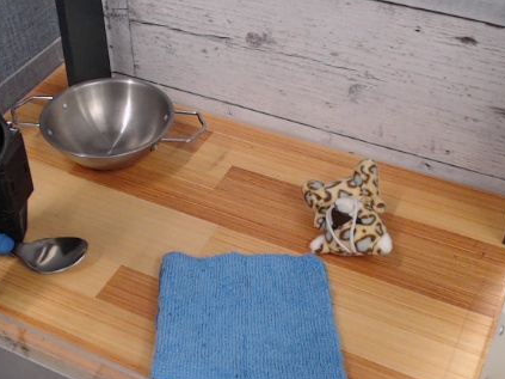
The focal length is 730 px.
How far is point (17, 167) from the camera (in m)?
0.409
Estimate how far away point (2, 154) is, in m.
0.389
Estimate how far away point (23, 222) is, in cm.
48.5
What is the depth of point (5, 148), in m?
0.390
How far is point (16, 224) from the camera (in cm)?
48.8
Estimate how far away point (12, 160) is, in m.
0.401
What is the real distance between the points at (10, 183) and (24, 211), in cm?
8.0
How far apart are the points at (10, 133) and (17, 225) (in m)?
0.107
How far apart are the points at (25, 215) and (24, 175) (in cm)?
7.1
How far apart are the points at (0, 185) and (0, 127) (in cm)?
3.2
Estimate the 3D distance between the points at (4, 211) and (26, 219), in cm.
7.5
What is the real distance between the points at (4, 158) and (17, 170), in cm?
1.9
